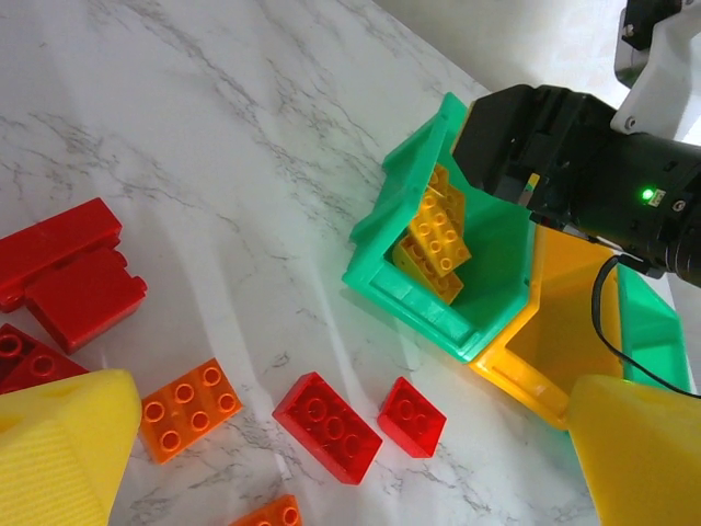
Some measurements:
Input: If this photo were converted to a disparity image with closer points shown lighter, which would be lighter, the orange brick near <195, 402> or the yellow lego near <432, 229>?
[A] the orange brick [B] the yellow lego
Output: [A]
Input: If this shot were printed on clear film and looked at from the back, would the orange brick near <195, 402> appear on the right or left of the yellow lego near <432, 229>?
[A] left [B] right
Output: [B]
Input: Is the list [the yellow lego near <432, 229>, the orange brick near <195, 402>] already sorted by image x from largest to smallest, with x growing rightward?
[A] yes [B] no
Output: [A]
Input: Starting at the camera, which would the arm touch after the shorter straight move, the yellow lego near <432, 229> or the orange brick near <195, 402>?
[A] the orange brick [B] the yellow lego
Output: [A]
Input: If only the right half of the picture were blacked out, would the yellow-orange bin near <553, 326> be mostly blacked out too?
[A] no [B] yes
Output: [B]
